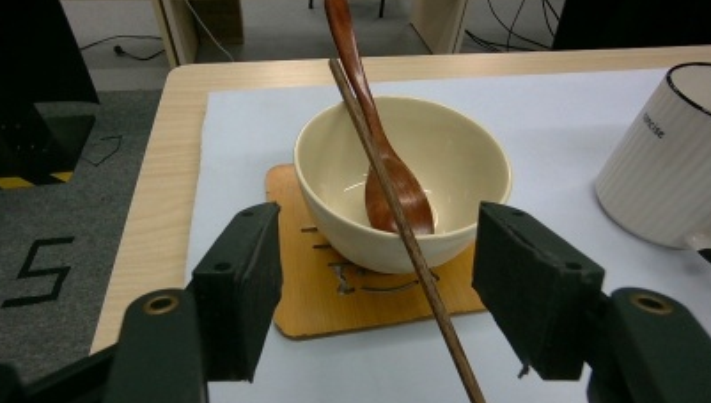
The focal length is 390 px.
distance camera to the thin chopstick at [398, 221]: 18cm
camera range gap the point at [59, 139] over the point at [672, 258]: 101cm
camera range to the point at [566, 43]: 153cm
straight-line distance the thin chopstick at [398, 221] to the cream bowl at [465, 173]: 9cm
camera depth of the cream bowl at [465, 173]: 25cm
